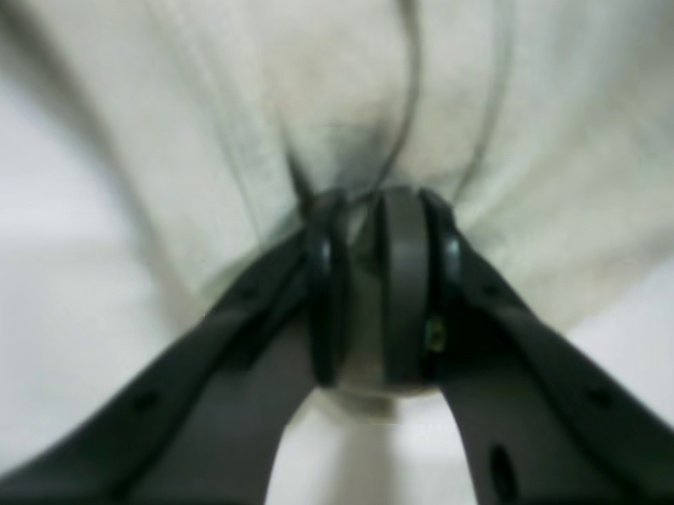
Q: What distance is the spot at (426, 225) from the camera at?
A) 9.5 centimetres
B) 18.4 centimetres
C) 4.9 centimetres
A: A
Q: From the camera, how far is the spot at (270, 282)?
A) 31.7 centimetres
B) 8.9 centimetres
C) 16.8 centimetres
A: B
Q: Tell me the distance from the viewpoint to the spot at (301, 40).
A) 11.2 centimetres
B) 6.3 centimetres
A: A
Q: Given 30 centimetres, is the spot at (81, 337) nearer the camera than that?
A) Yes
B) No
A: A
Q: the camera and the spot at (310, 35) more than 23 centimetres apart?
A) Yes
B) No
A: B
